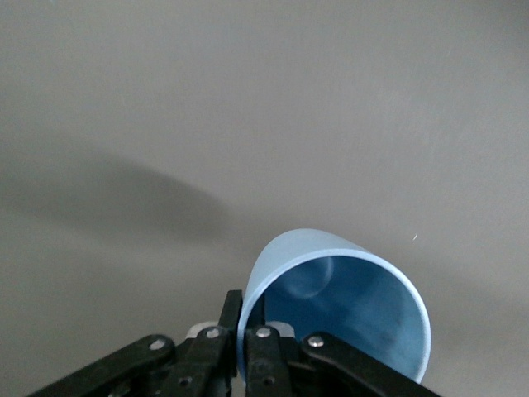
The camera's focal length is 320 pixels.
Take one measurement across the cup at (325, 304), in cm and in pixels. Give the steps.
True span ≈ 7.8 cm
Edge pixels: (244, 302), (426, 307)
Span in the image = √((426 - 244)² + (307 - 302)²) = 182 px
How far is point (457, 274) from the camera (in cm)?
41.9
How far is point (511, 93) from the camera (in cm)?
35.0
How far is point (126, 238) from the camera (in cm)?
32.5
